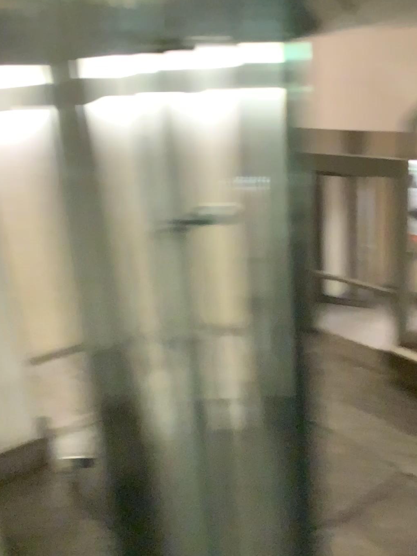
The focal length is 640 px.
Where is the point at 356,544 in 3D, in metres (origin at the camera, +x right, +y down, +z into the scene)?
(0.45, 0.80, 1.92)

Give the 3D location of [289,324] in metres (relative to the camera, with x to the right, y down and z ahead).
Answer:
(0.38, 0.22, 3.00)

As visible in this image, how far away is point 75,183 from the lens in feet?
8.10

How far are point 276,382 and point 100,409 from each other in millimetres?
780

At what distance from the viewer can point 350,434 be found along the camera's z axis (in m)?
2.47

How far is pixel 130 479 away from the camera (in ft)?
7.84

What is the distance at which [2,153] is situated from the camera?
2.29m

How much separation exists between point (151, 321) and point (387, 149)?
251cm

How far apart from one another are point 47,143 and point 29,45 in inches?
13.4

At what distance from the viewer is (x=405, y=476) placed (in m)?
2.18

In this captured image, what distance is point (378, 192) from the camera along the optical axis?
2803 mm

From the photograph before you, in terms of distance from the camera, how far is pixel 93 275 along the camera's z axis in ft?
8.52

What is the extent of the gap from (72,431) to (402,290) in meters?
1.51

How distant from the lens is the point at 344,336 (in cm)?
317

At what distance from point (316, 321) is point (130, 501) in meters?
1.46

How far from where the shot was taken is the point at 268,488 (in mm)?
2298

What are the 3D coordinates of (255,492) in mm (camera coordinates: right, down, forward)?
(168, 759, 2267)
